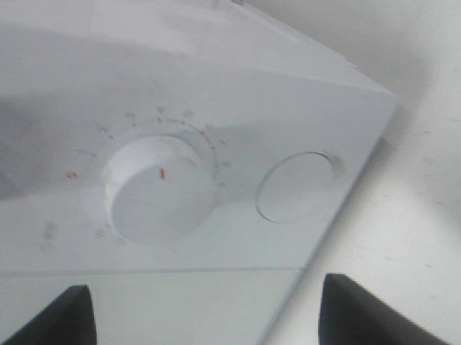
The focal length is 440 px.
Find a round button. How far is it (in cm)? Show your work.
Location: (299, 186)
Opposite edges: (264, 217), (326, 156)
Size in pixels = √((326 − 264)² + (217 − 156)²) = 87 px
Physical size ≈ 3.6 cm
Depth = focal length × physical size ÷ size in pixels = 440 × 3.6 ÷ 87 = 18.2 cm
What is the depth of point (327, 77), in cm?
17.3
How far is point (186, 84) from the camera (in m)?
0.14
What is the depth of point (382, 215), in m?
0.20
